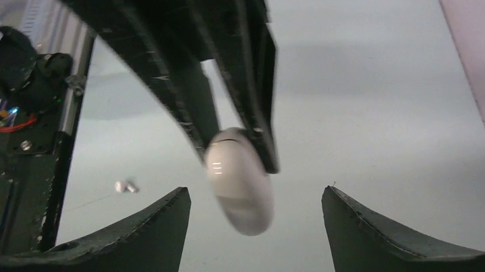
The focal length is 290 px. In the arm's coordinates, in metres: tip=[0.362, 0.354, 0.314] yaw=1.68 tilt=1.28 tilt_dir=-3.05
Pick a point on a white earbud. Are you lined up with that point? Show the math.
White earbud: at (237, 176)
Spot straight below the gripper: (256, 192)
Error right in the image ≈ -0.010 m
Error up in the image ≈ 0.002 m
Image right, in the arm's axes = (cos(yaw), sin(yaw)) = (cos(1.68), sin(1.68)) = (-0.109, 0.994)
Image up, in the arm's axes = (-sin(yaw), cos(yaw)) = (-0.994, -0.109)
Move = error right × image right + error up × image up = -0.010 × (-0.109, 0.994) + 0.002 × (-0.994, -0.109) = (-0.001, -0.010) m
Goal = tip + move = (0.362, 0.354) + (-0.001, -0.010) = (0.361, 0.344) m
Distance to move = √((-0.001)² + (-0.010)²) = 0.010 m
Lined up (within 0.02 m)? 0.010 < 0.02, so yes
